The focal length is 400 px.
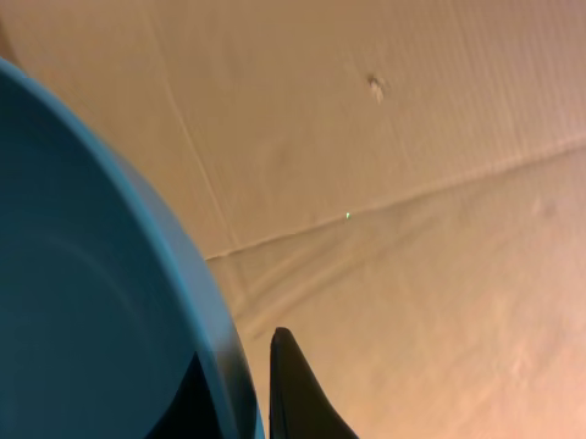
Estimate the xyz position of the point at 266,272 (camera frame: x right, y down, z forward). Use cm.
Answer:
(-3.0, 6.0, 44.5)

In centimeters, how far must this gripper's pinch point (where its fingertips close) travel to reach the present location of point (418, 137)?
33.5

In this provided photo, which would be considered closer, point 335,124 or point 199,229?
point 335,124

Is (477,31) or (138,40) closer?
(477,31)

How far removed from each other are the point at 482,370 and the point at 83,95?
52.8 cm

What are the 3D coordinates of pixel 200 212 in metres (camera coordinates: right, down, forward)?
(-0.105, -0.008, 0.443)

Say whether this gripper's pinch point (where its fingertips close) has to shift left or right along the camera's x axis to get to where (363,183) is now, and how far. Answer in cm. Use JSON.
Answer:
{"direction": "right", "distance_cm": 7.9}

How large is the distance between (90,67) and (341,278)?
36.7cm

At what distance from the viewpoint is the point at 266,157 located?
1.363 feet

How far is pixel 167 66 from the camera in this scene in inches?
16.25

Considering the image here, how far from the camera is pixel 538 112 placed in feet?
1.190

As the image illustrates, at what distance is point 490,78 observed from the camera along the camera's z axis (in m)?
0.363

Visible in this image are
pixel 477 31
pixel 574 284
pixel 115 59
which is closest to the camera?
pixel 477 31

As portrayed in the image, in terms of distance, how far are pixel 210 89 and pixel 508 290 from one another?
0.358 metres

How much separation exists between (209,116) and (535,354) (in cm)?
40.5

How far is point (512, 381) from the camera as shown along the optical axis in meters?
0.421

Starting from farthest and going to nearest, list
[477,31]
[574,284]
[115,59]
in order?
[115,59]
[574,284]
[477,31]

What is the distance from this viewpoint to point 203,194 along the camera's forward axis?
43.8 cm

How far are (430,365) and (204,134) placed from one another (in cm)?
34.3

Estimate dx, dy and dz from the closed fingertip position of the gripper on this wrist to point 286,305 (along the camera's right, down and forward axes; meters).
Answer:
(0.001, 0.063, 0.356)

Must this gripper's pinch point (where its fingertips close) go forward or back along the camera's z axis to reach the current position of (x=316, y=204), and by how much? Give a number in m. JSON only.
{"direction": "forward", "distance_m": 0.322}

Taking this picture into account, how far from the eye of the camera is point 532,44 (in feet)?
1.156

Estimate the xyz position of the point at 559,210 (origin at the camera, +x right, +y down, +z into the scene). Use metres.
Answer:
(0.237, -0.008, 0.377)

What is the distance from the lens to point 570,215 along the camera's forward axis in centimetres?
37.7

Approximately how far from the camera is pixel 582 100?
1.166 feet

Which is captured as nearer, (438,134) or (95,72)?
(438,134)

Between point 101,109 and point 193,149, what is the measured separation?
0.402ft
